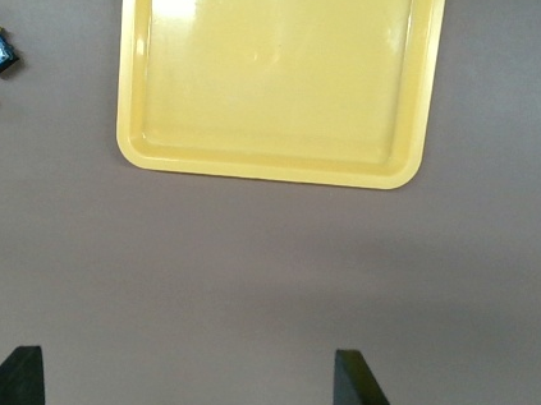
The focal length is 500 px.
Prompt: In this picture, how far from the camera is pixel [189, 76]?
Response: 54.3 centimetres

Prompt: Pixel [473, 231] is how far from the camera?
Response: 60.6 centimetres

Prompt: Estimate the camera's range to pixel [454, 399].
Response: 65.5 centimetres

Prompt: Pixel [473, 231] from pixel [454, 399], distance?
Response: 22.0 centimetres

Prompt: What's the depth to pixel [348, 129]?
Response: 56.9 centimetres

